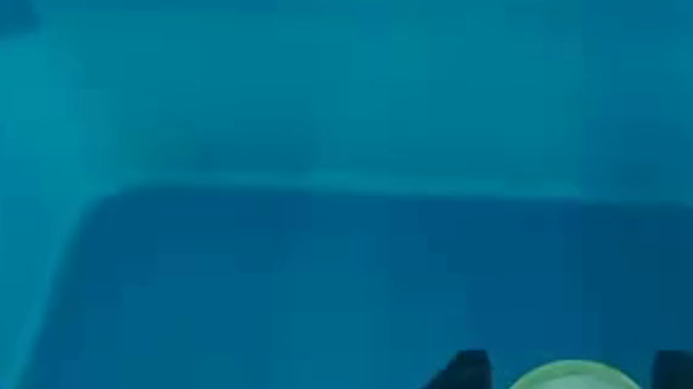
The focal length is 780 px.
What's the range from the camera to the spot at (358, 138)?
Estimated at 18.9 cm.
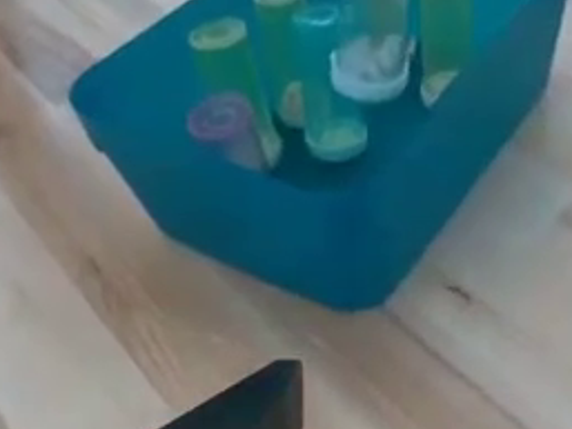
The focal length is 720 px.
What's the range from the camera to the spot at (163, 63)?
Estimated at 29.3 cm.
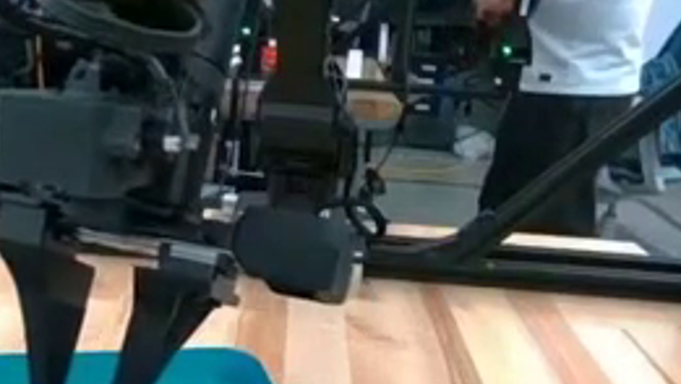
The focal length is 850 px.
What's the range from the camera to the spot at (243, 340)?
Estimated at 59.6 cm.
